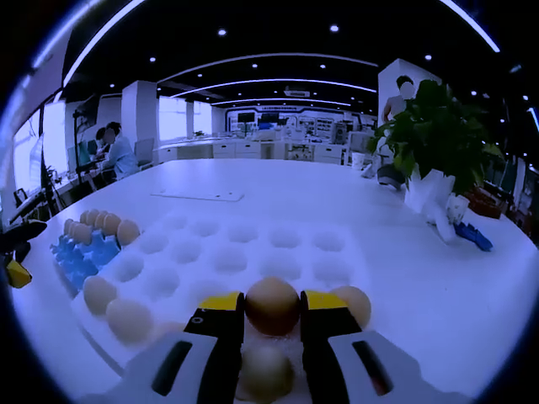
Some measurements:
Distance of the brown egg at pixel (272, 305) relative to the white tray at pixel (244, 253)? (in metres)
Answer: approximately 0.10 m
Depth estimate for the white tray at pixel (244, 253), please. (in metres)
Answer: approximately 0.19 m
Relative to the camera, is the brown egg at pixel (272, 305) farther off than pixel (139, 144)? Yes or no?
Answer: no
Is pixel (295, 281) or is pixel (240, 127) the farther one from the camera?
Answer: pixel (240, 127)
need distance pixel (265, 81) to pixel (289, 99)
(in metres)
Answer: approximately 1.43 m
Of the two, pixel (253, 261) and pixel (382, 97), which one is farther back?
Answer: pixel (382, 97)
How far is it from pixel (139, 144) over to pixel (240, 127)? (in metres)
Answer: approximately 4.18 m
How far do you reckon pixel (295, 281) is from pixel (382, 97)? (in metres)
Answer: approximately 4.04 m
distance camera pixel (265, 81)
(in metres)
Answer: approximately 4.31 m
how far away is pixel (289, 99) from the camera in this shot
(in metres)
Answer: approximately 5.46 m
